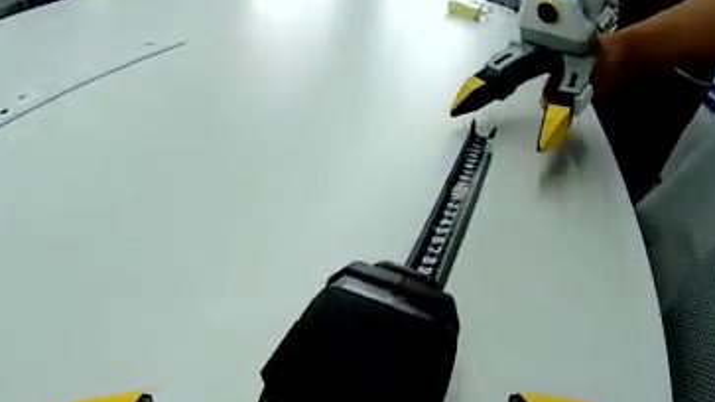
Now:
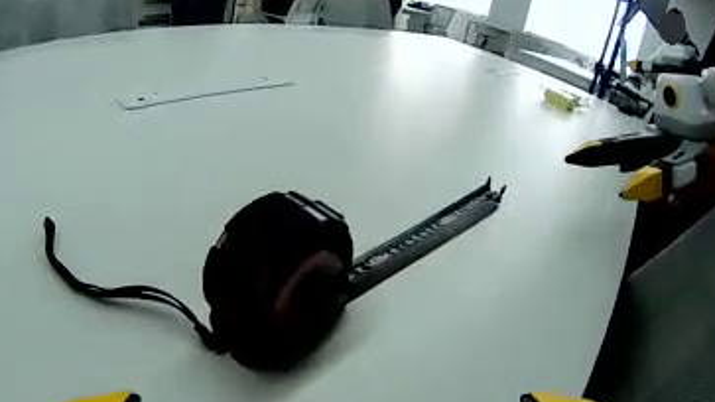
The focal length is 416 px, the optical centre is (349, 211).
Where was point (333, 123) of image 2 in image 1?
[252, 82]
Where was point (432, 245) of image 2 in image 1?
[457, 232]
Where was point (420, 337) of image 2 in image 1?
[510, 376]
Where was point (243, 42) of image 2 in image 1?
[104, 10]
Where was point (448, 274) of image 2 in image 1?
[491, 269]
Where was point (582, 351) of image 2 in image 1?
[646, 317]
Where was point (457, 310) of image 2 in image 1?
[526, 317]
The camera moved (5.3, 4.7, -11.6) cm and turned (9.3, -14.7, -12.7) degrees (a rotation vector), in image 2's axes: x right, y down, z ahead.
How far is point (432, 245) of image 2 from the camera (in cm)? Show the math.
In image 1: (457, 232)
Lens distortion: small
Without the rotation = (457, 232) rotated by (-9.3, 14.7, 12.7) degrees = (570, 347)
Parallax in x = 570 - 432 = 138 px
Pixels from centre = 570 - 349 = 221 px
Depth = (focal length * move right - pixels from centre * move ahead) / parallax = (416 * 5.3 - 221 * (-11.6)) / 138 = (2204.8 - (-2563.6)) / 138 = 4768.4 / 138 = 34.6 cm
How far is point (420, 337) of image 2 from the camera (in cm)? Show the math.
In image 1: (510, 376)
Lens distortion: too large to triangulate
Depth by eye ~ 26.0 cm
